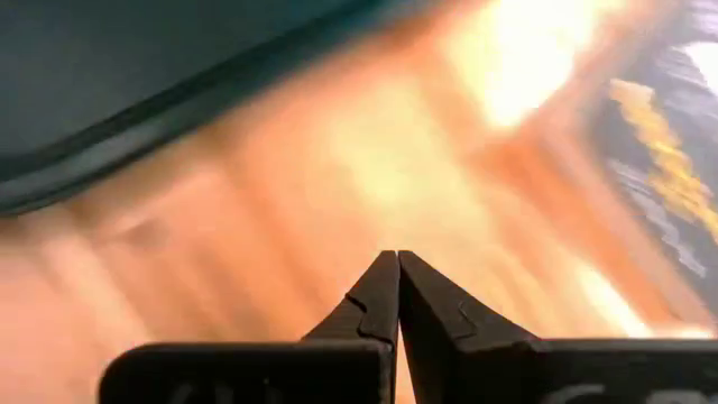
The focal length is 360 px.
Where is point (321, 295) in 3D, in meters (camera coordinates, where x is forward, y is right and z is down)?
(0.138, -0.016, 0.035)

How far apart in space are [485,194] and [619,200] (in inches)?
2.67

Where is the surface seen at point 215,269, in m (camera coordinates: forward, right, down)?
(0.127, -0.051, 0.023)

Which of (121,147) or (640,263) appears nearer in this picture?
(121,147)

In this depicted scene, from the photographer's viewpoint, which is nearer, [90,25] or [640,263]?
[90,25]

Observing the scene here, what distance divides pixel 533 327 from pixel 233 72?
169mm

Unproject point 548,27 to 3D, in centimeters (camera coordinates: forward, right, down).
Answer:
(20.0, 10.2, -9.7)

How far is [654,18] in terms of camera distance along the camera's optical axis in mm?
199

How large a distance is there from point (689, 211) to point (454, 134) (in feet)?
0.44

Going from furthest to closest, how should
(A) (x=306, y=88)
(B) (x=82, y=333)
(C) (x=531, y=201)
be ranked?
(C) (x=531, y=201), (A) (x=306, y=88), (B) (x=82, y=333)

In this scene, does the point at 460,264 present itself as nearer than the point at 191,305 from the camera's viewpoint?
No

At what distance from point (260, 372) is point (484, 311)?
0.05m

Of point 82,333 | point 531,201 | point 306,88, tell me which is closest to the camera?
point 82,333

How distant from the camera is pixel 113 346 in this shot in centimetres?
11.3

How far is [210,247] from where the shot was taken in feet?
0.42

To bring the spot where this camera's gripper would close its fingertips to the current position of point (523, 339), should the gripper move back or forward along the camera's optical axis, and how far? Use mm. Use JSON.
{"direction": "back", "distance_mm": 51}

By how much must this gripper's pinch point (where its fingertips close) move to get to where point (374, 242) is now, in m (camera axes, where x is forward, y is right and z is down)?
(0.039, -0.006, -0.002)

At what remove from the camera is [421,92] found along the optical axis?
0.550 ft

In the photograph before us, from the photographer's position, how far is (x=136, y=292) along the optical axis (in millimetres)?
118

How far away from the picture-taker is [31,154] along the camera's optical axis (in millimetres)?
113

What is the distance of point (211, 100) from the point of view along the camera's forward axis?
0.438 ft

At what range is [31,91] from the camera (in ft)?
0.38

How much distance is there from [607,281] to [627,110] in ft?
0.29

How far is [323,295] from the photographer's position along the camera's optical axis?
0.454 feet

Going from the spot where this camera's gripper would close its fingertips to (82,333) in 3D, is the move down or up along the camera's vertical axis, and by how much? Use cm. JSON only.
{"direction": "down", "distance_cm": 2.2}

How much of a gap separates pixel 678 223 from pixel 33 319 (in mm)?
271

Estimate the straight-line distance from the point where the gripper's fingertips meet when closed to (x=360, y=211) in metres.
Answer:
0.04
